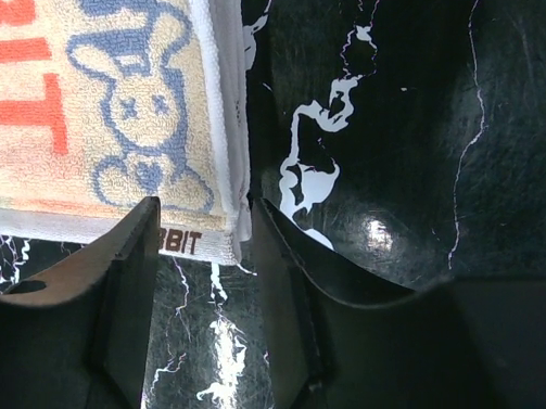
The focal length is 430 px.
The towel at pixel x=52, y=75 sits 0.082 m from the gripper's fingertips.
